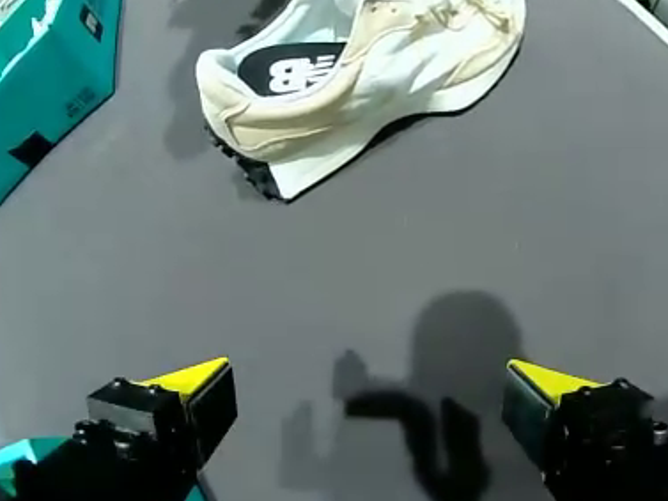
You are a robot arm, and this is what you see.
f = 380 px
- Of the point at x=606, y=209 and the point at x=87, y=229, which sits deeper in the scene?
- The point at x=87, y=229
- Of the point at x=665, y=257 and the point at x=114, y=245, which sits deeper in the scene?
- The point at x=114, y=245
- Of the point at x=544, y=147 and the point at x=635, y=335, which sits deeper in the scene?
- The point at x=544, y=147
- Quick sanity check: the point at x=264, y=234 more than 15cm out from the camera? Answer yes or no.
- Yes
